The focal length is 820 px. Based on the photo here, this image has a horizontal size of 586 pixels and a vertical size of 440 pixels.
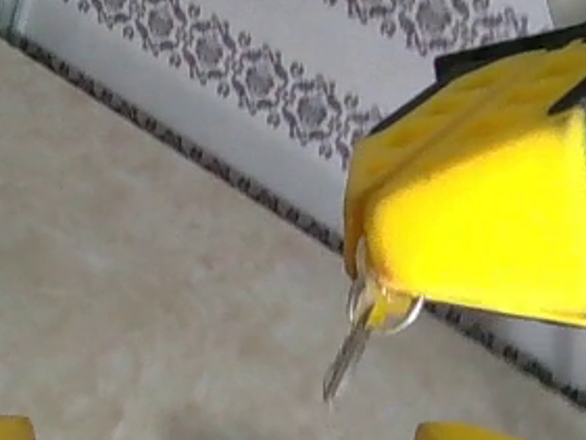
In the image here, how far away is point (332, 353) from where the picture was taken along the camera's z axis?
2.044 ft

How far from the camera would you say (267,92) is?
2.590 ft

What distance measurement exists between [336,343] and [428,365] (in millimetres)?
79

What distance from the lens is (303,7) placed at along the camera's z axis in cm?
74.2

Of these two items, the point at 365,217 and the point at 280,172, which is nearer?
the point at 365,217

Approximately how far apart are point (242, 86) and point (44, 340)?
14.46 inches

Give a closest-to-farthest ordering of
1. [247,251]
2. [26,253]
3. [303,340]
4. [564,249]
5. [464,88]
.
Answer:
[564,249] < [464,88] < [26,253] < [303,340] < [247,251]

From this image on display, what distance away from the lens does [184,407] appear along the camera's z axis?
52.1 cm

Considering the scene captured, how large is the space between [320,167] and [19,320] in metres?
0.361

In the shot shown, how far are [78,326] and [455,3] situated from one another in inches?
15.94

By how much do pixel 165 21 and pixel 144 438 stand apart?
0.459m

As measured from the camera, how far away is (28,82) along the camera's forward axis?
754 millimetres

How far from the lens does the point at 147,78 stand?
33.07 inches

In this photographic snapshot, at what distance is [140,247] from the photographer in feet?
2.067

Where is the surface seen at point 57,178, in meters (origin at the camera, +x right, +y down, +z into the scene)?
(-0.193, -0.034, 0.654)

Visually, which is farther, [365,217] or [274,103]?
[274,103]

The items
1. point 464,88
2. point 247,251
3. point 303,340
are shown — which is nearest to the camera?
point 464,88

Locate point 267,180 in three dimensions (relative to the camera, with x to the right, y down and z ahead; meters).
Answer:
(-0.026, -0.041, 0.824)

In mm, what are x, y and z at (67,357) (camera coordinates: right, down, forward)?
(-142, 86, 512)

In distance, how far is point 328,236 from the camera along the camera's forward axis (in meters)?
0.821

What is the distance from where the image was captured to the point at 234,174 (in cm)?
83.7

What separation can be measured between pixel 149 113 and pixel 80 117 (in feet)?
0.396

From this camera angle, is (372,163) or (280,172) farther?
(280,172)
